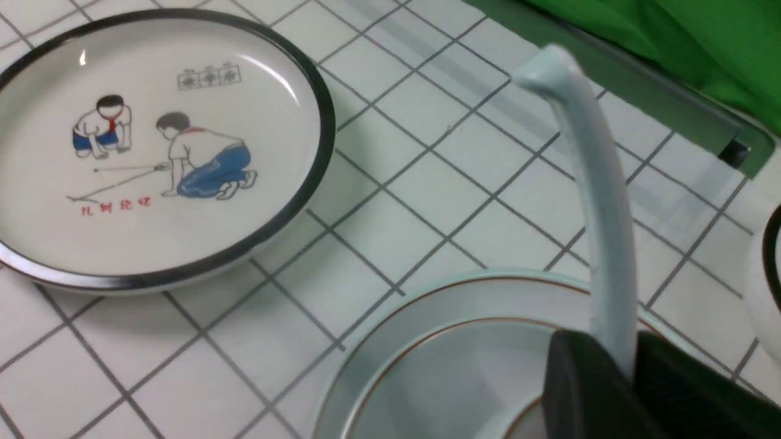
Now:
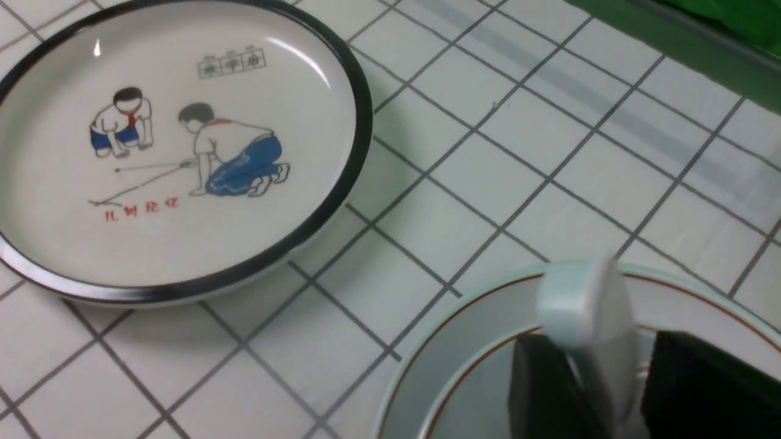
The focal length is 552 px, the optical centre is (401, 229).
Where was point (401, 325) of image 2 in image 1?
[350, 321]
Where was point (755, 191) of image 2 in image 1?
[676, 215]
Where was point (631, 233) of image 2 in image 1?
[563, 247]
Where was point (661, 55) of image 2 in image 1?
[603, 90]
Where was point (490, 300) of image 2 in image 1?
[429, 300]
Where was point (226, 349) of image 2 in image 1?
[186, 336]
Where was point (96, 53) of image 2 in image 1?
[82, 63]
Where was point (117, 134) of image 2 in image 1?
[98, 137]
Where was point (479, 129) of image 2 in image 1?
[434, 149]
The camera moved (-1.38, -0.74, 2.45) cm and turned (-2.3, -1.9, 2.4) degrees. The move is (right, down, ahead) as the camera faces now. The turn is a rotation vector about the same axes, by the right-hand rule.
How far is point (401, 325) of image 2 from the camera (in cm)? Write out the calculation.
In image 1: (350, 321)
Lens distortion: small
Corrected for the turn = (350, 321) rotated by (2.3, 1.9, -2.4) degrees = (372, 300)
Disparity in x = 372 − 401 = -29 px
Pixels from centre = 372 − 401 = -29 px
Depth = (focal length × move right − pixels from centre × move ahead) ÷ disparity = (552 × (-1.38) − (-29) × 2.45) ÷ (-29) = (-761.76 − (-71.05)) ÷ (-29) = -690.71 ÷ (-29) = 23.8 cm
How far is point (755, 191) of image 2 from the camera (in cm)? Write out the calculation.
In image 1: (676, 215)
Lens distortion: small
Corrected for the turn = (676, 215) rotated by (2.3, 1.9, -2.4) degrees = (699, 180)
Disparity in x = 699 − 755 = -56 px
Pixels from centre = 699 − 401 = 298 px
Depth = (focal length × move right − pixels from centre × move ahead) ÷ disparity = (552 × (-1.38) − 298 × 2.45) ÷ (-56) = (-761.76 − 730.1) ÷ (-56) = -1491.86 ÷ (-56) = 26.6 cm
